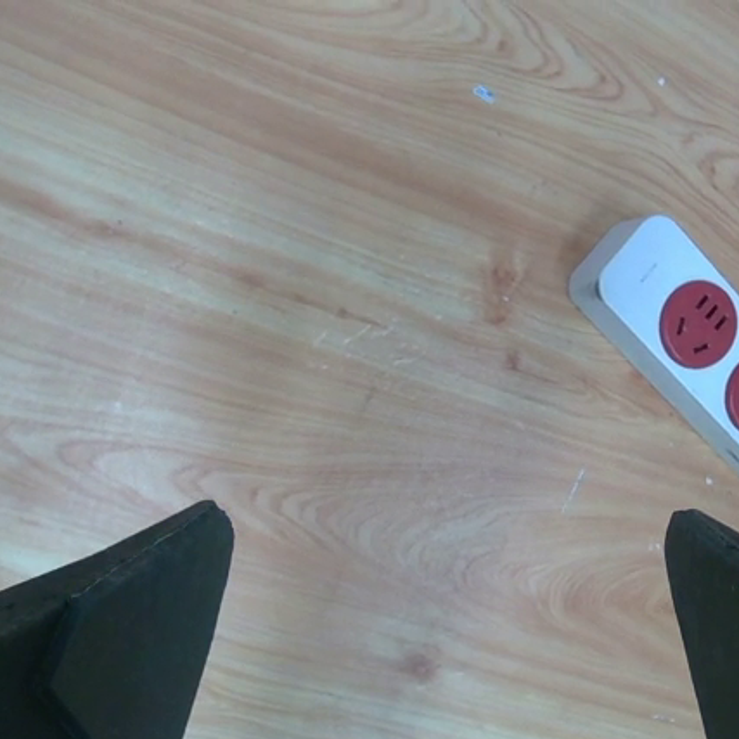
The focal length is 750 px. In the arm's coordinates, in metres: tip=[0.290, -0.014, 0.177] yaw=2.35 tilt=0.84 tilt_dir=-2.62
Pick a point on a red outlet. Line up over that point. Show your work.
Red outlet: pixel (696, 321)
Where the gripper would land: (345, 437)
Error right in the image ≈ 0.141 m
Error up in the image ≈ 0.050 m
Image right, in the arm's axes = (cos(yaw), sin(yaw)) = (cos(2.35), sin(2.35)) = (-0.703, 0.711)
Image up, in the arm's axes = (-sin(yaw), cos(yaw)) = (-0.711, -0.703)
Move = error right × image right + error up × image up = 0.141 × (-0.703, 0.711) + 0.050 × (-0.711, -0.703) = (-0.135, 0.065) m
New position = tip + move = (0.290, -0.014) + (-0.135, 0.065) = (0.155, 0.051) m
Length of the move = √((-0.135)² + 0.065²) = 0.150 m
Already lined up (within 0.02 m)? 0.150 ≥ 0.02, so no
